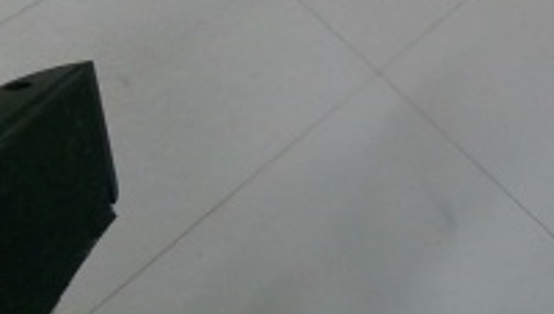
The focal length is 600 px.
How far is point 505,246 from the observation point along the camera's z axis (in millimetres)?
165

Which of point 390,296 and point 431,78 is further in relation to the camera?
point 431,78

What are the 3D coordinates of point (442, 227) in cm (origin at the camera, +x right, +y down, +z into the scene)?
(4.8, 2.0, 16.8)

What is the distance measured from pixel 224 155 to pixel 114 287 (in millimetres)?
46

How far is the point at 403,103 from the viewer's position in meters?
0.183

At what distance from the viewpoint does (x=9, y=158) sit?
0.072 meters

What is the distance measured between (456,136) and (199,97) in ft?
0.260

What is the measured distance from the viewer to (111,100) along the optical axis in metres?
0.187

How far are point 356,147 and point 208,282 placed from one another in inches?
2.25

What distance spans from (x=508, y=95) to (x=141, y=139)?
4.48 inches

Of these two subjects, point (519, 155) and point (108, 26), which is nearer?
point (519, 155)

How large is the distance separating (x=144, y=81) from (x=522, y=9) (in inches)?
5.00

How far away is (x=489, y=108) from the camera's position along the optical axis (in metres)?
0.181

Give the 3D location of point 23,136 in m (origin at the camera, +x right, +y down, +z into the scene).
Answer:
(-0.029, -0.002, 0.074)

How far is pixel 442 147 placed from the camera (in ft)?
0.580

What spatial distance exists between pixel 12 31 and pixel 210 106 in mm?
68

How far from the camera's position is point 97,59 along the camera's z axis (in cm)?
19.3

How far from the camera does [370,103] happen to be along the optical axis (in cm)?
18.4

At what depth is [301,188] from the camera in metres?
0.174

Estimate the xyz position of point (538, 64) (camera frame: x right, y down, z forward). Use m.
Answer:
(0.086, -0.030, 0.186)
